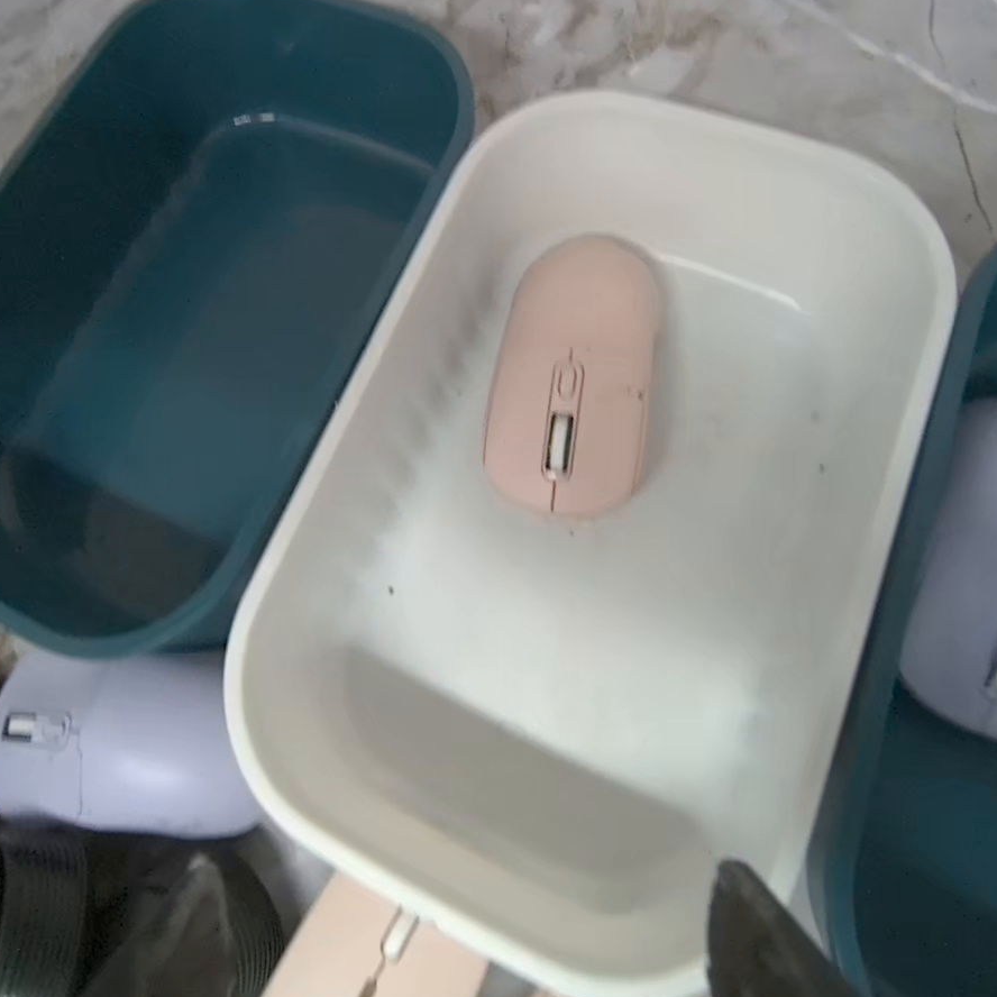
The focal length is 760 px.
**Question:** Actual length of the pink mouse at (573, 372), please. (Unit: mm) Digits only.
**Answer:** 101

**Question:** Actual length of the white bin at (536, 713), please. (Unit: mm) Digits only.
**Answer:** 246

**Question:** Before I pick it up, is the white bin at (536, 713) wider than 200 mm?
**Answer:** nope

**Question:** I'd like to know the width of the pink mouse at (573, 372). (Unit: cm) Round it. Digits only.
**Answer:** 5

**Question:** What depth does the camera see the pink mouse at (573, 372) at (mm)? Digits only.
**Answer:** 260

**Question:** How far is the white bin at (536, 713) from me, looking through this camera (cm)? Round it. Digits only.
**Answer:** 26

